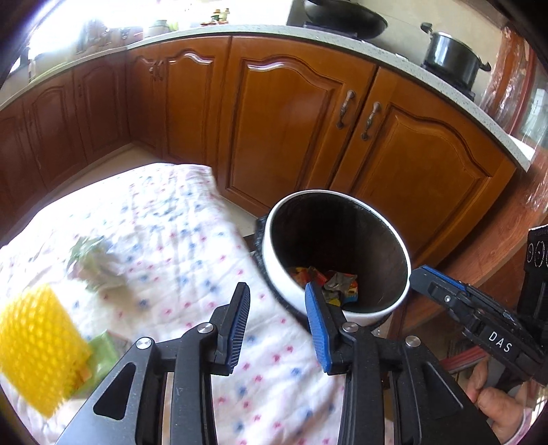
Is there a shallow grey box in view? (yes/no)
No
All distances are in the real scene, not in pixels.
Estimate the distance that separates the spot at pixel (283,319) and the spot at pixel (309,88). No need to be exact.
About 56cm
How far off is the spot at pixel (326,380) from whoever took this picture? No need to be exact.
About 15cm
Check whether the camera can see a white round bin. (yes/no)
Yes
